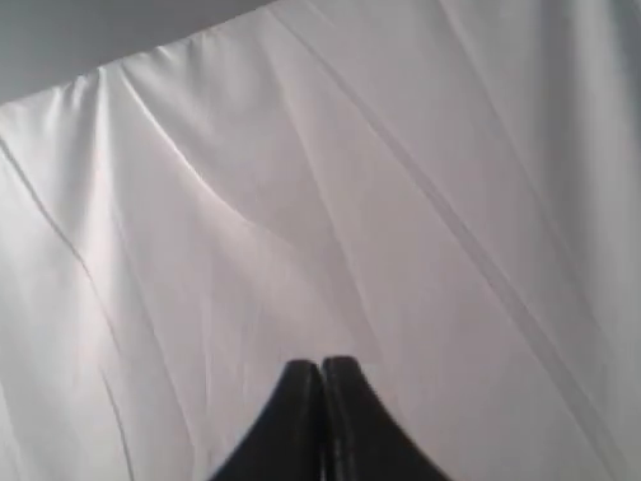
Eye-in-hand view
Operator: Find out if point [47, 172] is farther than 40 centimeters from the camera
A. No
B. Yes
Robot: B
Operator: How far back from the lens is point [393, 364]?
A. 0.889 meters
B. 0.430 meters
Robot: B
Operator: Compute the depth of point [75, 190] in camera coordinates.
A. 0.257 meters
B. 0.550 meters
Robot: B
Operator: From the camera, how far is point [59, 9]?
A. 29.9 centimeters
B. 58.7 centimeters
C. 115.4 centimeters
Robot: B
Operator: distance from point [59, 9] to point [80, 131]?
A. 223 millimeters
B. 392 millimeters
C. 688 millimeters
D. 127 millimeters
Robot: D
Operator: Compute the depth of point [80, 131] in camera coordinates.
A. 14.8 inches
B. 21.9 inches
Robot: B
